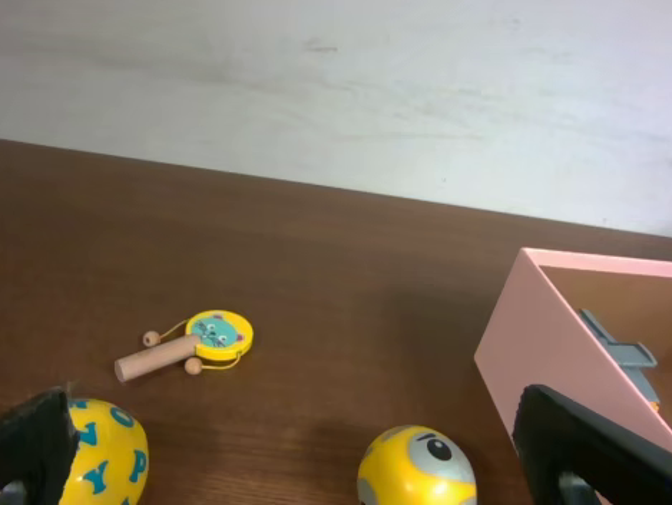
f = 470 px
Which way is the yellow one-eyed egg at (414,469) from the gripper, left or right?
right
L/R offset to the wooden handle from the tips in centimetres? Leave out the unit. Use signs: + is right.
-9.7
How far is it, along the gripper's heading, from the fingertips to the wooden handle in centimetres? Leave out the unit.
17.2
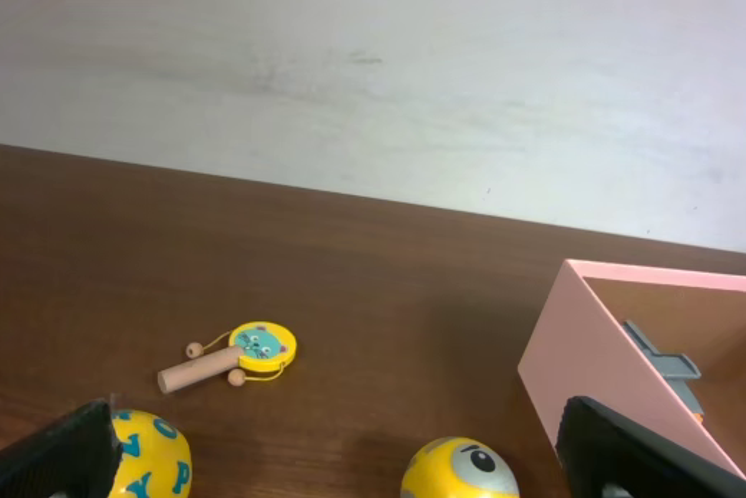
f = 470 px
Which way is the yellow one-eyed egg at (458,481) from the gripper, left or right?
right
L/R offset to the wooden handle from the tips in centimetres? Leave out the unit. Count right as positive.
-9.7
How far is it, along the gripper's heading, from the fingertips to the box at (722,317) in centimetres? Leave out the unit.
21.5
